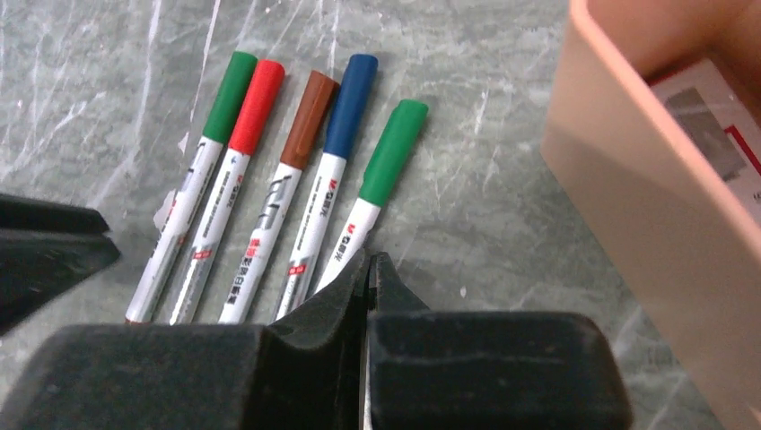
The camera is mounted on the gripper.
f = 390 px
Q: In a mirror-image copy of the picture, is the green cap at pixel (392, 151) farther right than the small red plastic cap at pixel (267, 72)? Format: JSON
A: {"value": "no"}
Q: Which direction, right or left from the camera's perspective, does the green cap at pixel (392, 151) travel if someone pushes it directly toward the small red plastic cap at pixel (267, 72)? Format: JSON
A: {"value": "left"}
